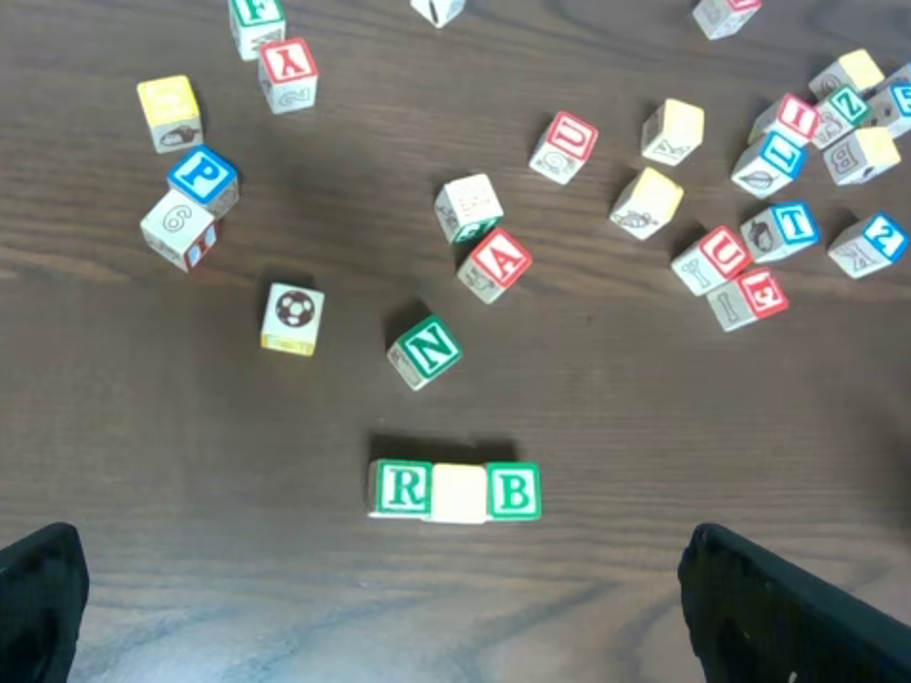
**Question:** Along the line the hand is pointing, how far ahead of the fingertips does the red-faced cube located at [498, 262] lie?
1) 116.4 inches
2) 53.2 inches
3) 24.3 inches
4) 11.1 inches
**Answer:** 4)

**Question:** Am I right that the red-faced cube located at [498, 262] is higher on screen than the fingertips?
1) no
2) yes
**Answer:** 2)

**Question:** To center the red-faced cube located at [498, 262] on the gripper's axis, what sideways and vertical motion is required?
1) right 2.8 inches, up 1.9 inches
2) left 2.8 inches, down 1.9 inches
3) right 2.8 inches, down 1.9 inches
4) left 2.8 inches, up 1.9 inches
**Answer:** 3)

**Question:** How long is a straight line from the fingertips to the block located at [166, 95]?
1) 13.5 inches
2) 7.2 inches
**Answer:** 1)

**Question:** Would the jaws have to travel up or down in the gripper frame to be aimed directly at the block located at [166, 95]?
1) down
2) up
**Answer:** 2)

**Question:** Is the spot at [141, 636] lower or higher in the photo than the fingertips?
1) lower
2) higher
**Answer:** 1)

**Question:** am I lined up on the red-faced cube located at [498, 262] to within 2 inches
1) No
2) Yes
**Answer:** 1)

